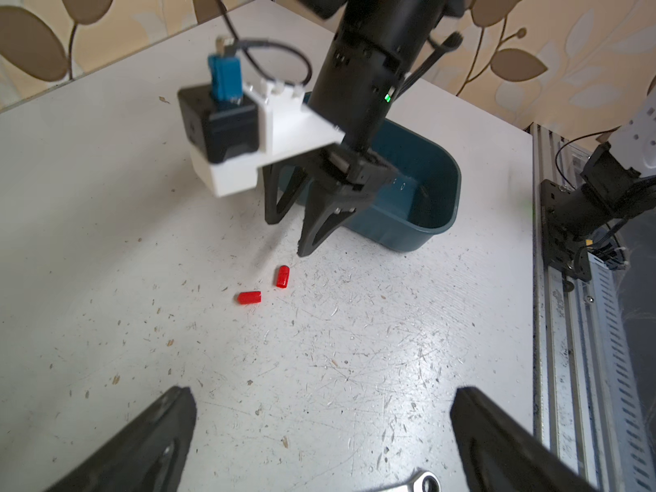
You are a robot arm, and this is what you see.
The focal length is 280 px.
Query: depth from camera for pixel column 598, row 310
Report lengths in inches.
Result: It's roughly 15.4in from the lens.
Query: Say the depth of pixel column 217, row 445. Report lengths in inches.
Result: Looks like 8.7in.
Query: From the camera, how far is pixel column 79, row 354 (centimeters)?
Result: It's roughly 22.9cm from the lens.
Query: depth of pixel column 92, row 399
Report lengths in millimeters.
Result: The camera is 217mm from pixel column 92, row 399.
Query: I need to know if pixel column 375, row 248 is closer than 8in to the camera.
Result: no
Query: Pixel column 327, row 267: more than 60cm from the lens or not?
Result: no
